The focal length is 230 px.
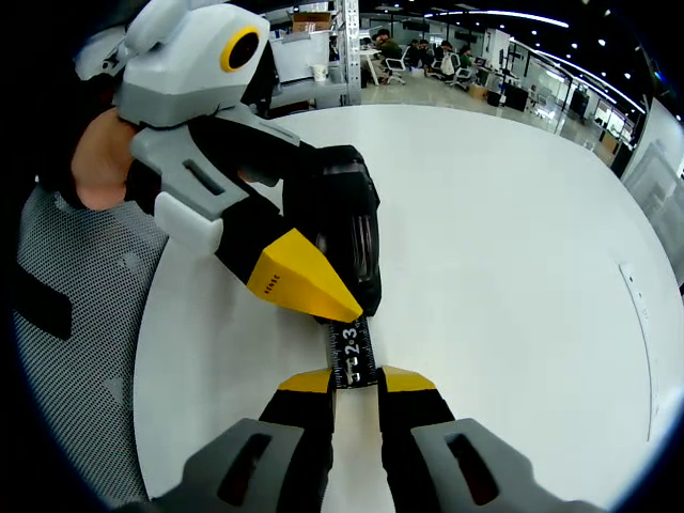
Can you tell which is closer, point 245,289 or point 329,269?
point 329,269

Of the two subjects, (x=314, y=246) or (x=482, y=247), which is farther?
(x=482, y=247)

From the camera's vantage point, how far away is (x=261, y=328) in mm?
141

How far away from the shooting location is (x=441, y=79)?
3.160 meters

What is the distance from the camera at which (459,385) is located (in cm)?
11.2

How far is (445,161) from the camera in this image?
0.242 metres

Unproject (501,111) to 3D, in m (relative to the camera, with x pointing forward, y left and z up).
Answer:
(2.408, -2.412, 2.405)

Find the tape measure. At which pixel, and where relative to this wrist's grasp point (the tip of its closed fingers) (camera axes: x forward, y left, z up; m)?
(348, 210), offset (-0.030, 0.005, 0.084)

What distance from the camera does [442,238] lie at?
0.175 m

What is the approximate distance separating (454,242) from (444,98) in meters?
3.577

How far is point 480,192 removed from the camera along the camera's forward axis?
0.682 feet

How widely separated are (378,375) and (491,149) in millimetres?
352

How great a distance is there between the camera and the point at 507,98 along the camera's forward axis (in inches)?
97.18

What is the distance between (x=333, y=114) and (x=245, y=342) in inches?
15.27

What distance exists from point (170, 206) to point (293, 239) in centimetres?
5.4

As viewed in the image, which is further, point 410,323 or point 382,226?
point 382,226

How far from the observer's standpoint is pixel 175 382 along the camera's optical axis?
11.5cm

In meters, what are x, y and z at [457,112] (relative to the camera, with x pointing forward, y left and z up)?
(0.364, -0.227, 0.317)
